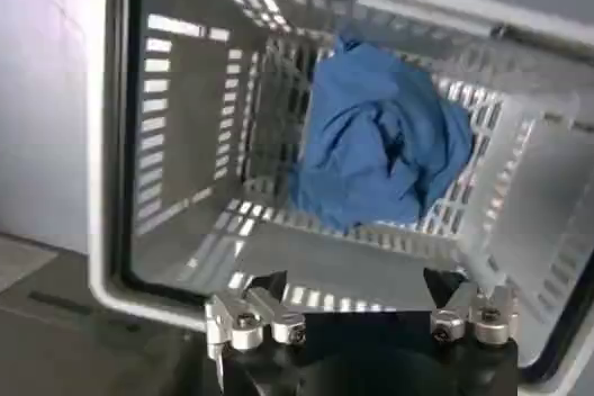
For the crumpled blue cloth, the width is 19 centimeters.
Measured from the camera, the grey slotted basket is 29 centimeters away.
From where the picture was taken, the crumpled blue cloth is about 35 centimeters away.
